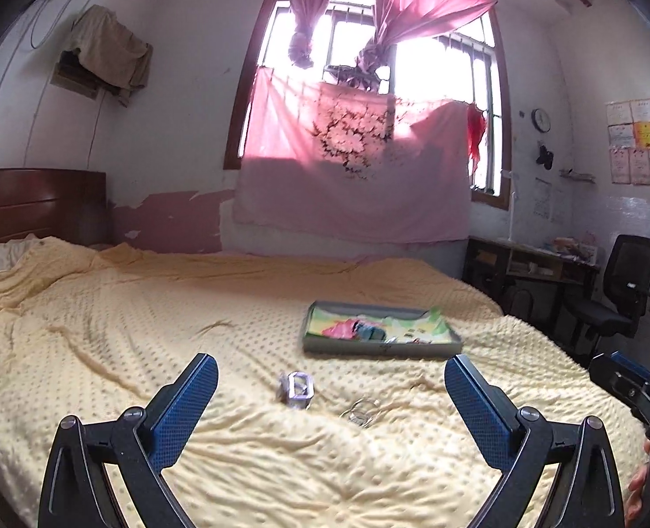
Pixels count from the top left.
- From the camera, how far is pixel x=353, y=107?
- around 1.37 m
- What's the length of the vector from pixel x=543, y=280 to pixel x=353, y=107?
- around 1.49 m
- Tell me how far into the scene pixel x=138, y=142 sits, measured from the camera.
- around 1.30 m
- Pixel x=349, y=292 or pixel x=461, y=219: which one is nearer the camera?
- pixel x=349, y=292
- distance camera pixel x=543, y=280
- around 1.21 m
